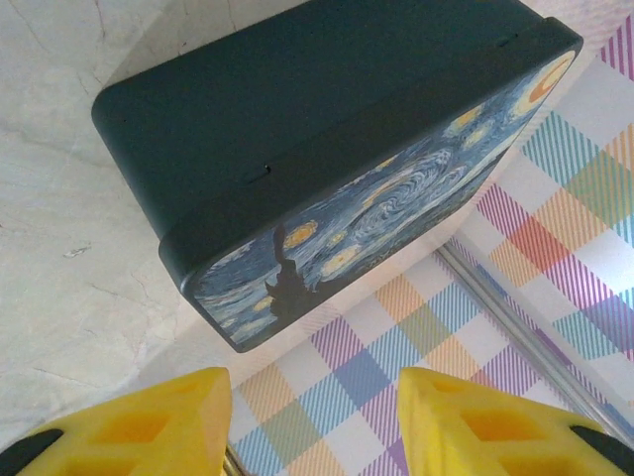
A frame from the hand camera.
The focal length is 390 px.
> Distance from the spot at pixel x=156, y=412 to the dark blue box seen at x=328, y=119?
approximately 3.7 inches
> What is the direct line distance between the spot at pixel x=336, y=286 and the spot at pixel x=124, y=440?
approximately 6.0 inches
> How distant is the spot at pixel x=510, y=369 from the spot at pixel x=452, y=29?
approximately 33.3 inches
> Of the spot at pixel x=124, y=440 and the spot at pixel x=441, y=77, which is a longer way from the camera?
the spot at pixel x=441, y=77
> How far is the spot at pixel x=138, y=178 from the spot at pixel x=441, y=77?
approximately 4.1 inches
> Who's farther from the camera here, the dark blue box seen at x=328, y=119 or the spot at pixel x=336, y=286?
the spot at pixel x=336, y=286
